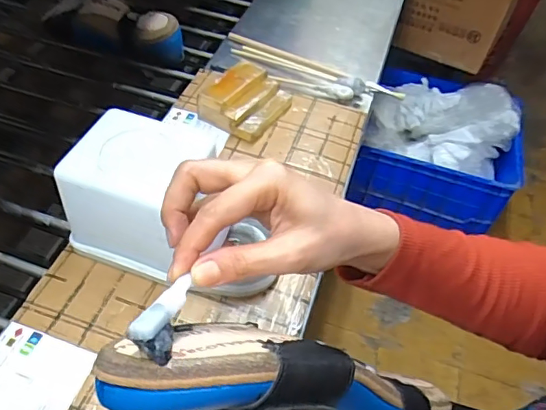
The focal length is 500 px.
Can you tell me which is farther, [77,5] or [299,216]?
[77,5]

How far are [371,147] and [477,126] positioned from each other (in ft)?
0.993

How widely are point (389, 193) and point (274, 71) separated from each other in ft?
2.870

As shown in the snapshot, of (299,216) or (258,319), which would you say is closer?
(299,216)

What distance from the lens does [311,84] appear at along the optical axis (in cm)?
69.0

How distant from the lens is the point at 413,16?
1.511m

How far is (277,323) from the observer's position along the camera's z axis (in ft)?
1.434

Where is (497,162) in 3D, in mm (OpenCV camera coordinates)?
(634, -120, 1458)

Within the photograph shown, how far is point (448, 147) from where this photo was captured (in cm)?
140.2

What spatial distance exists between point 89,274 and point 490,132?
1.290 meters

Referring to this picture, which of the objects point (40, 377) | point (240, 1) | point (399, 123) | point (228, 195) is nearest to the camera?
point (228, 195)

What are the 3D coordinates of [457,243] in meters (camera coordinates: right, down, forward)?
(0.124, 0.026, 0.345)

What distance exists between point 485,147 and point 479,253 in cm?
119.2

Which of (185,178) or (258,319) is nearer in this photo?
(185,178)

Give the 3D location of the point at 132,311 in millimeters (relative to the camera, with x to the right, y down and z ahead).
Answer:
(-123, 93, 425)

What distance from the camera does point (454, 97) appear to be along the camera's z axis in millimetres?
1507

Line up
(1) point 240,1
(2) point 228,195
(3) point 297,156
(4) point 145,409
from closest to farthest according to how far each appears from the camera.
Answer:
(4) point 145,409 < (2) point 228,195 < (3) point 297,156 < (1) point 240,1

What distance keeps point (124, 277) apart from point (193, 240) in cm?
21.5

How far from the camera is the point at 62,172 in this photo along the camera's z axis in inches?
15.37

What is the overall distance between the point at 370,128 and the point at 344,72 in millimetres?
739

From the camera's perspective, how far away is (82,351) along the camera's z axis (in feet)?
1.292

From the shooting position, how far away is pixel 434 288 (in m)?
0.341

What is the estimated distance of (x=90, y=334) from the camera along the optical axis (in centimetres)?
40.7
